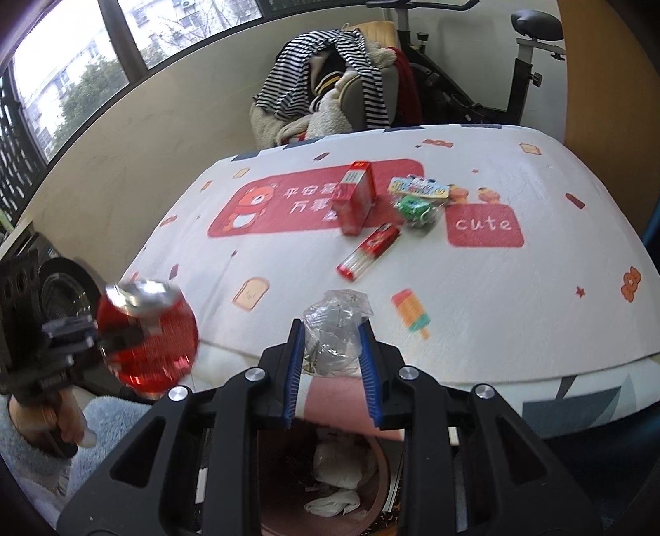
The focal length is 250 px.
How long would a straight line from point (248, 142) to point (148, 226) be? [cm]
approx 67.8 cm

Point (248, 142) — depth? [cm]
That's 112.2 cm.

Which object has the greater depth, point (236, 276) or point (281, 419)?
The more distant is point (236, 276).

Which of the two, point (460, 317) or point (266, 411), is further from the camera?
The more distant is point (460, 317).

camera to point (210, 111) distance pls
[cm]
I'd say 93.8 cm.

Checking: how far is point (148, 226) from my camera right now? [cm]
Its depth is about 106.3 cm.

